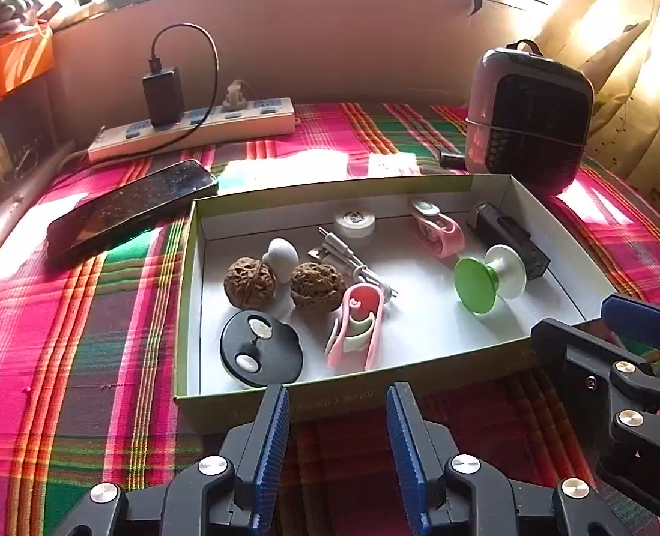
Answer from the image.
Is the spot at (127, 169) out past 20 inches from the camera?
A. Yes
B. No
B

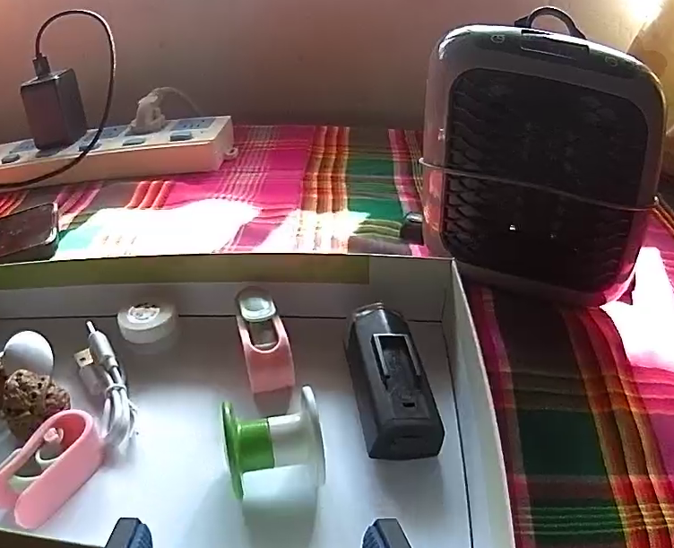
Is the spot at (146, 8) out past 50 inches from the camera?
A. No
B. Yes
A

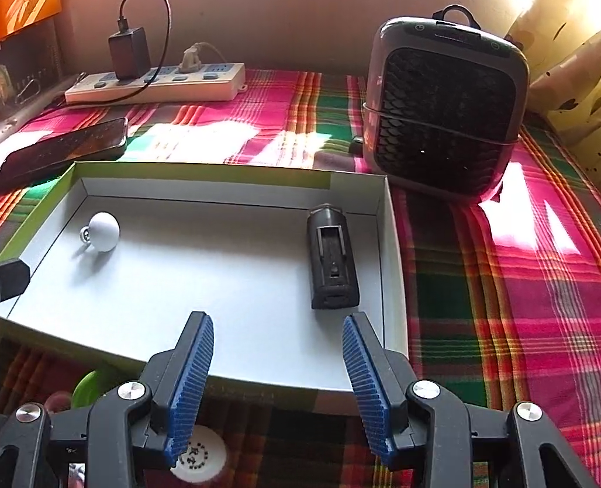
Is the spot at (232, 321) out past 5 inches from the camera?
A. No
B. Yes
B

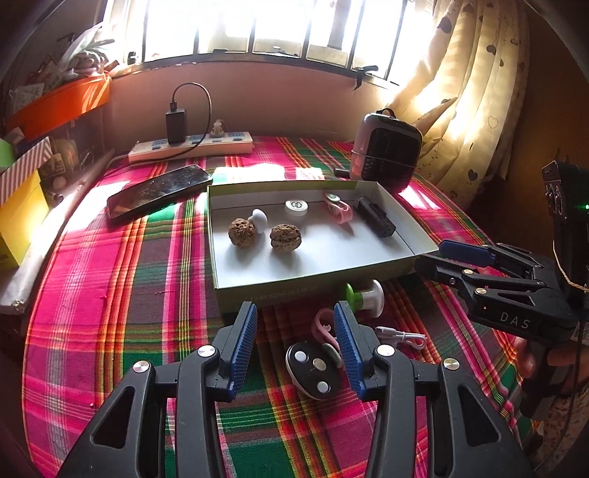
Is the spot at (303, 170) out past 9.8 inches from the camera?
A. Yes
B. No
A

